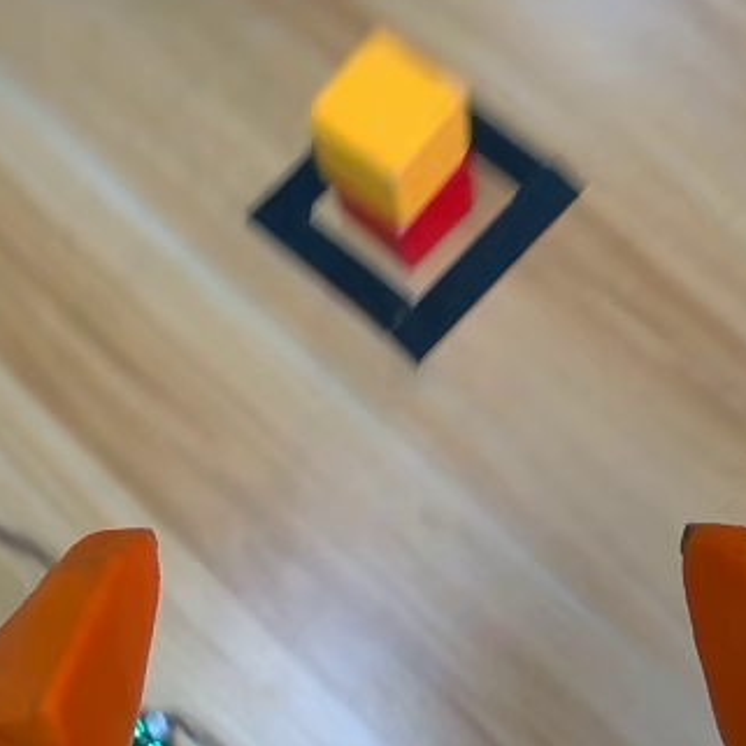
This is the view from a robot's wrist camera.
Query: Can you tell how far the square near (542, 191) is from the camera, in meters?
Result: About 0.380m.
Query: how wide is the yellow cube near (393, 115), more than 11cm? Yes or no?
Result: No.
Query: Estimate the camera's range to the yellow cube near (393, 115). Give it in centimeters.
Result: I'd estimate 30.7cm.
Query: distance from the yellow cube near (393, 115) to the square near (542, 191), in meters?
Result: Estimated: 0.096m.
